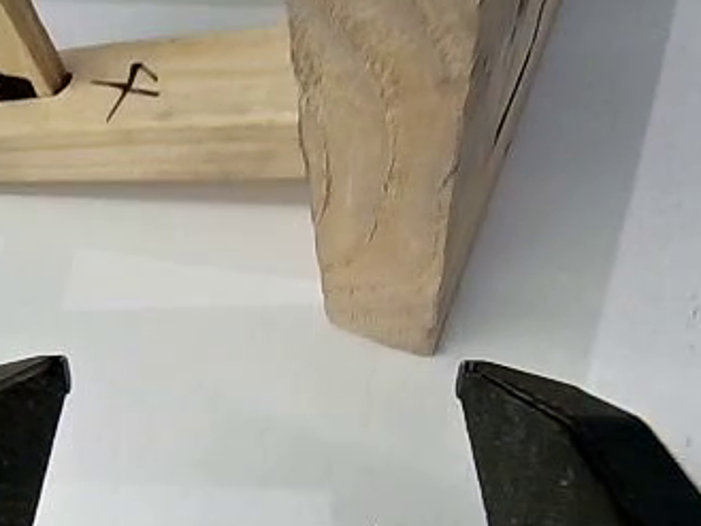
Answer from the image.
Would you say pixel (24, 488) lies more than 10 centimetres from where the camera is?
no
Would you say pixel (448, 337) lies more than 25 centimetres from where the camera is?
no
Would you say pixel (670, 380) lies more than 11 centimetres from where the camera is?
yes
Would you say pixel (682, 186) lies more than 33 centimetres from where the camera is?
no
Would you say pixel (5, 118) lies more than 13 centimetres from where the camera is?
yes
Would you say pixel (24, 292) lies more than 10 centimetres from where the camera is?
yes
